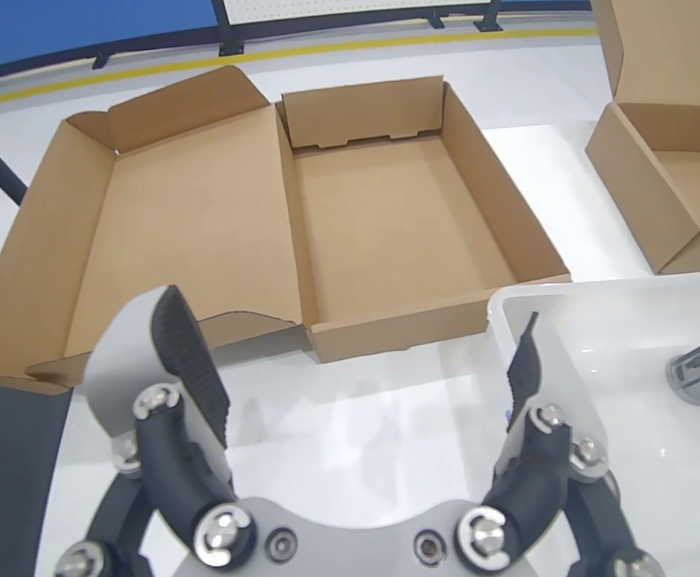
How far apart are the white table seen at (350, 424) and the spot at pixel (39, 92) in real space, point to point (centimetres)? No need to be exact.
Roughly 204 cm.

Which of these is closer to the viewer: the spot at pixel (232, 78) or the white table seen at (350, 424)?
The nearer one is the white table seen at (350, 424).

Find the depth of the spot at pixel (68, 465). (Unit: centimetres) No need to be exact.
The spot at pixel (68, 465) sits about 27 cm away.

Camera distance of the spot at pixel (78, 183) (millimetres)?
Somewhere near 361 mm.

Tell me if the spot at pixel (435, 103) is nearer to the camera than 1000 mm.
yes

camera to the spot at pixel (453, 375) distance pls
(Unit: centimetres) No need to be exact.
30 cm, roughly.

